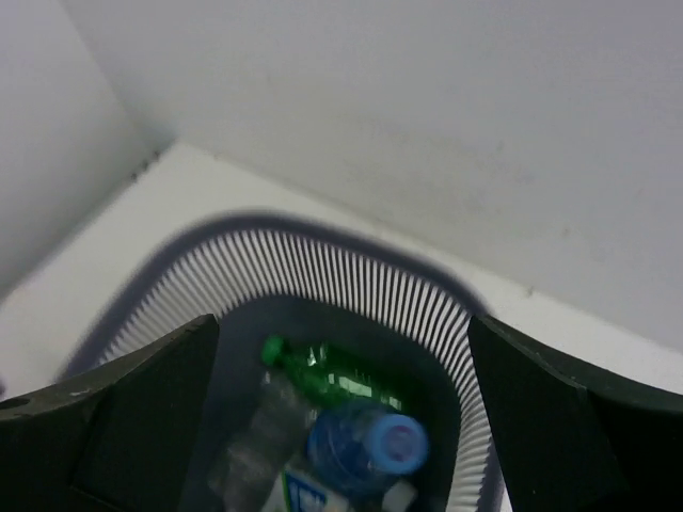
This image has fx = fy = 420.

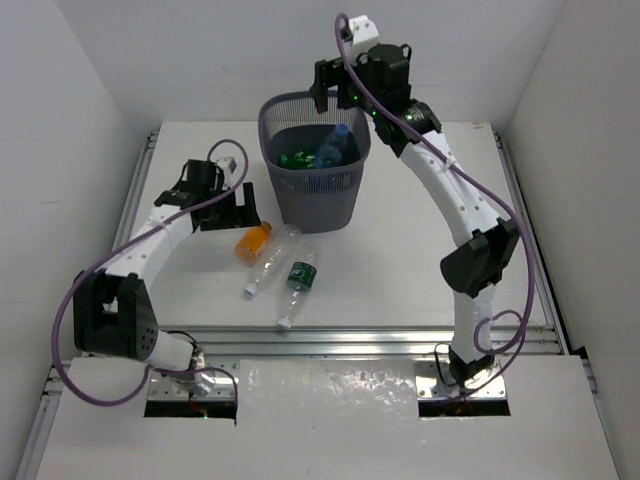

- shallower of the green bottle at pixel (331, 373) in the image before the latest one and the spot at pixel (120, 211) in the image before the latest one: the green bottle at pixel (331, 373) in the image before the latest one
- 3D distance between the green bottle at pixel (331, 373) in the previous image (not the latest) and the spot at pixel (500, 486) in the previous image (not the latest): 22.1 centimetres
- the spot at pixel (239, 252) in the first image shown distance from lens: 31.9 centimetres
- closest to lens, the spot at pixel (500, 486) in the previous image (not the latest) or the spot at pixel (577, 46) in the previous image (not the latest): the spot at pixel (500, 486) in the previous image (not the latest)
